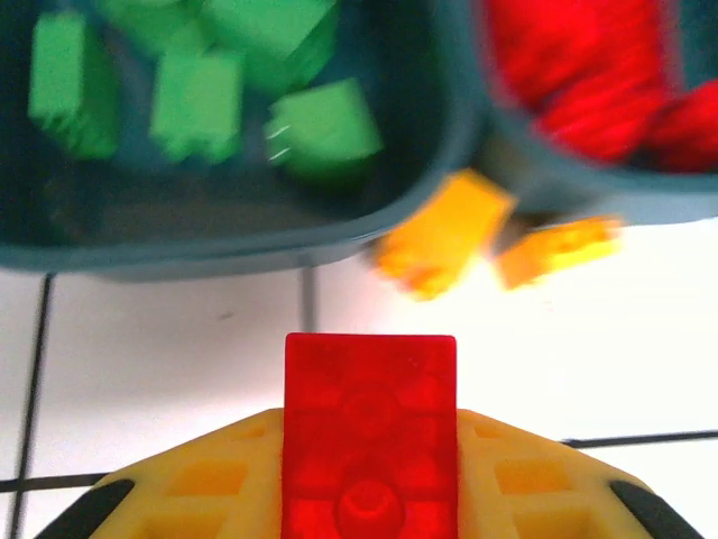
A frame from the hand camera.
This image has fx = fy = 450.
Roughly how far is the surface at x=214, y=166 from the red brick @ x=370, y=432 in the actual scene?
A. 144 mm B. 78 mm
A
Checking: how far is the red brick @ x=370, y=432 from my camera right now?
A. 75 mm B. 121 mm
A
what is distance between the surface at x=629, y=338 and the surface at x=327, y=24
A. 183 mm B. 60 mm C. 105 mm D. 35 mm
A
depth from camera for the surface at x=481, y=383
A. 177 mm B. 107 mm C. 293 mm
A
